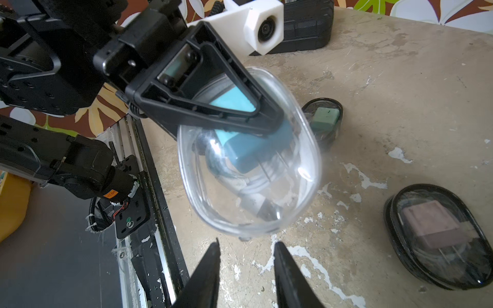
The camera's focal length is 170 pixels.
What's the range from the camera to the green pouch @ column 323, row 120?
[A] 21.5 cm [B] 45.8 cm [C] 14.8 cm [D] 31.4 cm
D
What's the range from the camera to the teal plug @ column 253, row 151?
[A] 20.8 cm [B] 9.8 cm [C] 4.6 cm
B
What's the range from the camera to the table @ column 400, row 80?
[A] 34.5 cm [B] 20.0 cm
A
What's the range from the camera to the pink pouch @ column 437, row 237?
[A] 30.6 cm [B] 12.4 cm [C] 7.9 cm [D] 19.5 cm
D
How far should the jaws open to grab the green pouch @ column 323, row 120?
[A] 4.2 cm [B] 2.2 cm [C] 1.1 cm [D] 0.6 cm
A
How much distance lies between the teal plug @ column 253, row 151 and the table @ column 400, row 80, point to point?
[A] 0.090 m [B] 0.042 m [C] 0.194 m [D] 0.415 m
D
